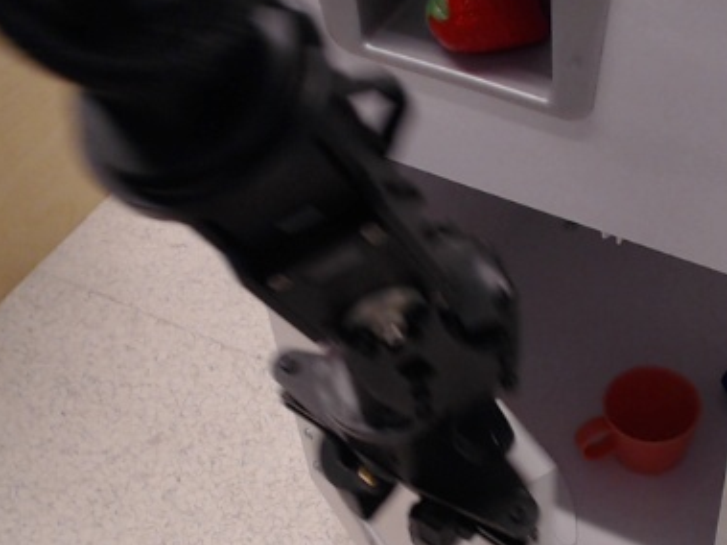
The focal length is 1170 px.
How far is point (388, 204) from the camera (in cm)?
23.2
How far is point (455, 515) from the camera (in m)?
0.38
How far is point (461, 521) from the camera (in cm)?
37.9
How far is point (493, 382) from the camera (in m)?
0.31
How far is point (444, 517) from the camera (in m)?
0.38
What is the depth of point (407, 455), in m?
0.34
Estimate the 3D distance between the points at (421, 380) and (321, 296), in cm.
6.1
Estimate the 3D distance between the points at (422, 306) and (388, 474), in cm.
11.2
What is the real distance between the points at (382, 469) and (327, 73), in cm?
19.1
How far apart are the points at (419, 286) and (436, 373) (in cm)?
3.3
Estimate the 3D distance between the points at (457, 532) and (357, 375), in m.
0.13
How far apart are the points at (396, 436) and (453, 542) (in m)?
0.07
